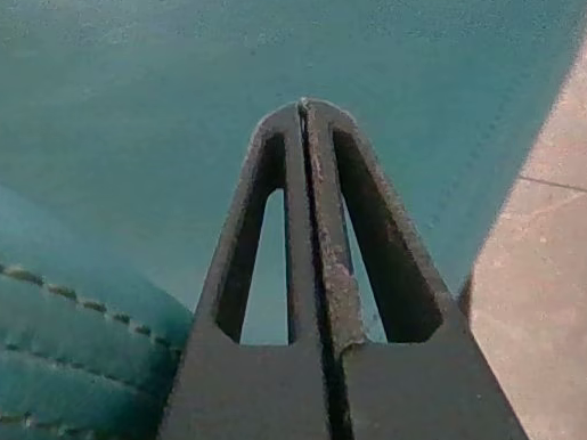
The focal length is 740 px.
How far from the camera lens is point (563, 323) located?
869 millimetres

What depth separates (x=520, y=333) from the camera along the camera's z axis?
86.3cm

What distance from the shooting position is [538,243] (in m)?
0.939

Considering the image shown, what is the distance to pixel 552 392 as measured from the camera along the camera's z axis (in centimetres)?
81.9

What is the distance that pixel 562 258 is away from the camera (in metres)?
0.923
